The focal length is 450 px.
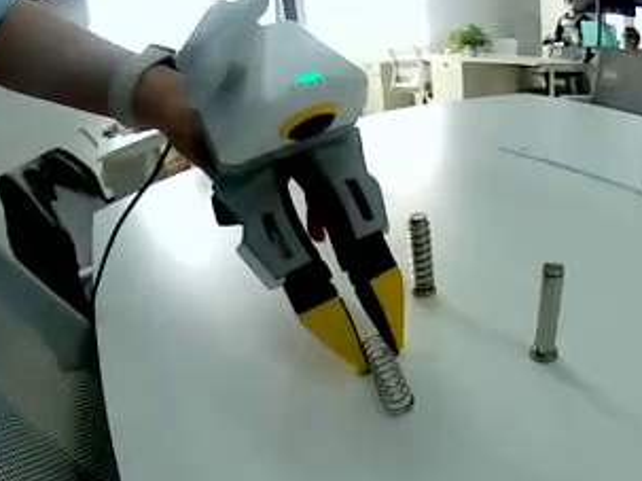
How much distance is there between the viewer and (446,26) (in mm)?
4534

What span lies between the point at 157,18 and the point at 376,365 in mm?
4372

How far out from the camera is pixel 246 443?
0.21m

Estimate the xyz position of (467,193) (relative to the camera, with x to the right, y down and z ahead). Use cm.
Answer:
(15.5, -5.5, 47.3)

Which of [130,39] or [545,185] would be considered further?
[130,39]

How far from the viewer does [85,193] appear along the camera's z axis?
1420mm

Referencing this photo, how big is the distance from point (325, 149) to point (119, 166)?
243.2 cm

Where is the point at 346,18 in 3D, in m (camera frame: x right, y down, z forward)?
(0.162, -2.380, 4.359)

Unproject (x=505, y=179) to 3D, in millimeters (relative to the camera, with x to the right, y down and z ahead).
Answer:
(212, -81, 502)

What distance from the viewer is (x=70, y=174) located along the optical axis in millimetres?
1384

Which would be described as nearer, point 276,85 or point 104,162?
point 276,85

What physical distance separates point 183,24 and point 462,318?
14.044 feet

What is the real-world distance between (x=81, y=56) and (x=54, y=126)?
14.032ft

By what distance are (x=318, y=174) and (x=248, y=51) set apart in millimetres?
87

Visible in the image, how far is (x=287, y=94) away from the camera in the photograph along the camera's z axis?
0.576ft

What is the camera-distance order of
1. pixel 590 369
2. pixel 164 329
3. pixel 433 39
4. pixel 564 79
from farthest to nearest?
pixel 433 39 > pixel 564 79 > pixel 164 329 > pixel 590 369

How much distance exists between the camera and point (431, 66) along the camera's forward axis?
3.85 meters

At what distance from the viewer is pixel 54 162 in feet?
4.28

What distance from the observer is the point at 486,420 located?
0.20m

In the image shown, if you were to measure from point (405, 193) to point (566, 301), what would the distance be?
0.26 meters

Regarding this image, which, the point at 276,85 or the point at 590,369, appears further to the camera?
the point at 590,369

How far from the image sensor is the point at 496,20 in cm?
458.3

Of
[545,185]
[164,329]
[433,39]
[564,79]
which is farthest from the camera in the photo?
[433,39]
